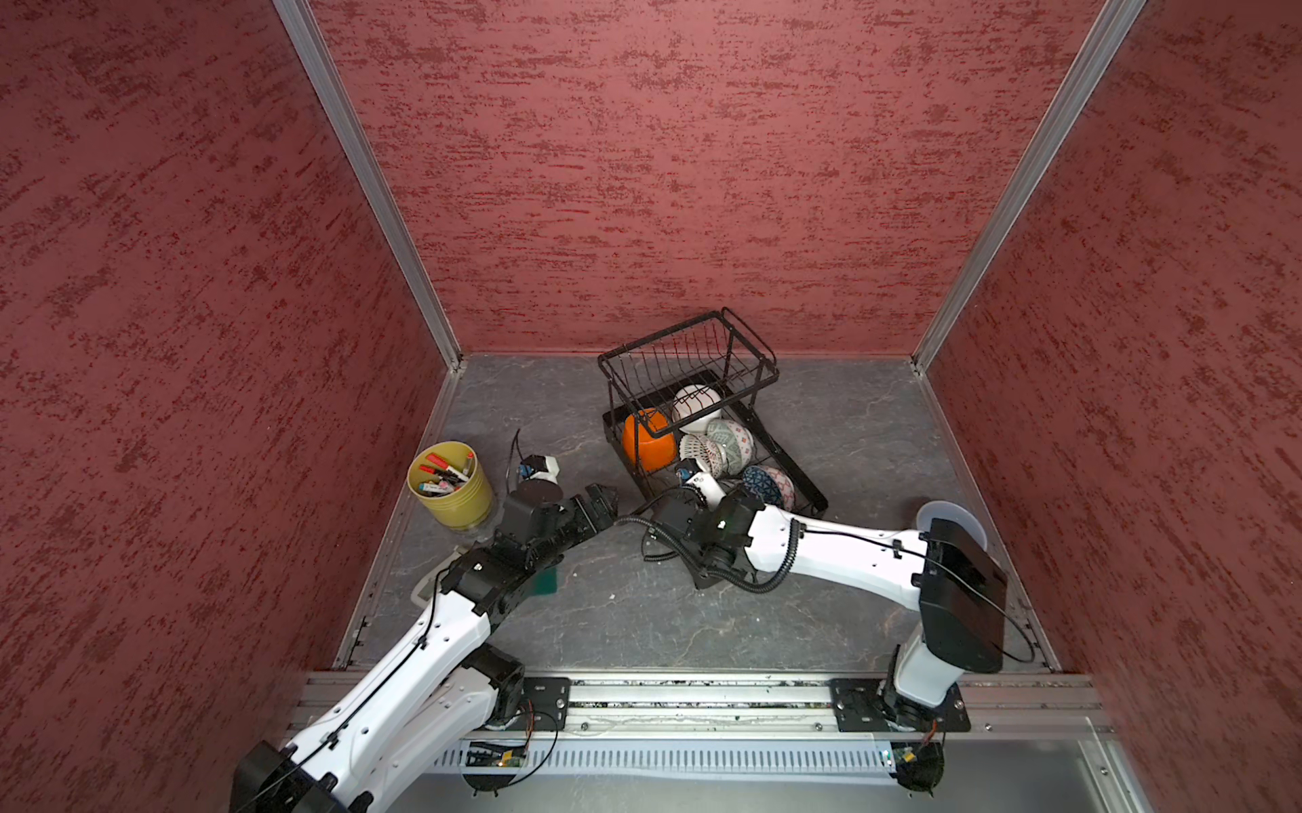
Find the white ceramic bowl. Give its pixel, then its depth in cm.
(697, 405), 81.3 cm
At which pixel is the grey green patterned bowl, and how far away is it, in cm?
(736, 443), 93.5 cm
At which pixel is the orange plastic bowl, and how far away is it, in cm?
(648, 442), 95.1 cm
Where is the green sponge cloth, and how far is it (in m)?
(546, 580), 0.879 m
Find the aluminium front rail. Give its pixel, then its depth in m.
(730, 706), 0.762 m
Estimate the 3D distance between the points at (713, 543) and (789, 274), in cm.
71.1
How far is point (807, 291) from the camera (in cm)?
111.9
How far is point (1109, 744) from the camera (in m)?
0.736
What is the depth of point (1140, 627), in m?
0.699
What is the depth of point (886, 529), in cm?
49.7
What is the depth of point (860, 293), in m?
1.125
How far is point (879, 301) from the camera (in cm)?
114.5
